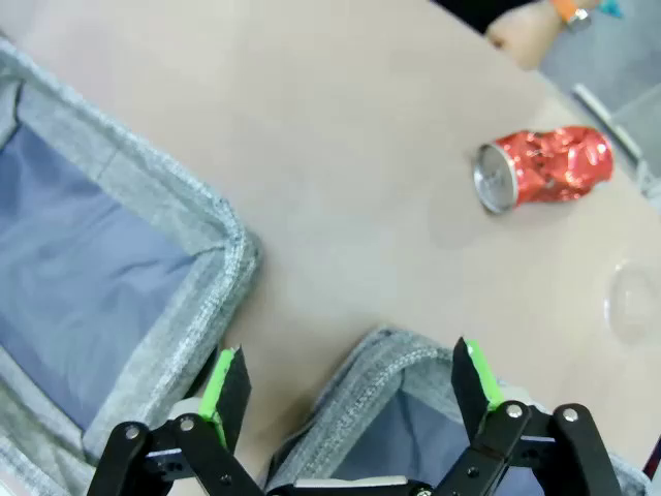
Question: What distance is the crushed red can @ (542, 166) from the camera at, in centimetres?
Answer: roughly 23.2 centimetres

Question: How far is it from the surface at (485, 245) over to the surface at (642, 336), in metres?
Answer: roughly 0.214 metres

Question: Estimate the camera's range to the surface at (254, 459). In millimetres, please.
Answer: roughly 232 millimetres

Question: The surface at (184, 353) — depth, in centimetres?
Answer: roughly 16.1 centimetres

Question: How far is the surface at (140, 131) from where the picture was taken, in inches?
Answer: roughly 9.9 inches

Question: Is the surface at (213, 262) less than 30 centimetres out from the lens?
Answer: yes

